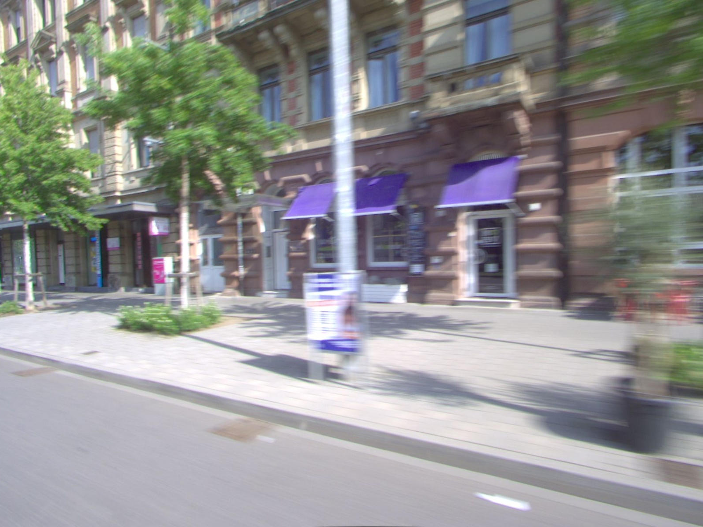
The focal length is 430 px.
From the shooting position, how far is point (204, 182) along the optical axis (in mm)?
10244

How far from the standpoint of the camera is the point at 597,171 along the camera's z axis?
921 cm

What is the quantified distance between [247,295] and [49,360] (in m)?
8.46

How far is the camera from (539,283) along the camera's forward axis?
32.8 ft

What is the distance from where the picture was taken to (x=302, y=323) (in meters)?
9.27

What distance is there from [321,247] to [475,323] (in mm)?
6781

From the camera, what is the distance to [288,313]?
1086 centimetres

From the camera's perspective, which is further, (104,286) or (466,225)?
(104,286)

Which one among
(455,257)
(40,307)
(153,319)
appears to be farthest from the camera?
(40,307)

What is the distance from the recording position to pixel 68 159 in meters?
14.0

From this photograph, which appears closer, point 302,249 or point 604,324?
point 604,324

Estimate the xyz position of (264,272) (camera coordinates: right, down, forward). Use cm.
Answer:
(-313, 31, 1562)

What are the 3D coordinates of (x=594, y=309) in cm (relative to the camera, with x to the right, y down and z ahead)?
(531, 98, 922)

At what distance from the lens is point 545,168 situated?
9.78 meters

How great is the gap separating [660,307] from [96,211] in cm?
1910

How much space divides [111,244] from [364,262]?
13.2m

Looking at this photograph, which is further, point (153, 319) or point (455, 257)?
point (455, 257)

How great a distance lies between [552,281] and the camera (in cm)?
982

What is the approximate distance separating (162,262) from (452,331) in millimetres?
13290

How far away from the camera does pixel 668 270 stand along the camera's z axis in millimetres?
2900

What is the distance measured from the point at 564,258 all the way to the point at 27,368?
1055cm

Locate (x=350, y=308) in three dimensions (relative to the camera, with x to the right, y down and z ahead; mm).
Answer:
(-3, 484, 4769)

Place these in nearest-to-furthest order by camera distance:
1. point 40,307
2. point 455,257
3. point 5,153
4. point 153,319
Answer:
1. point 153,319
2. point 455,257
3. point 5,153
4. point 40,307
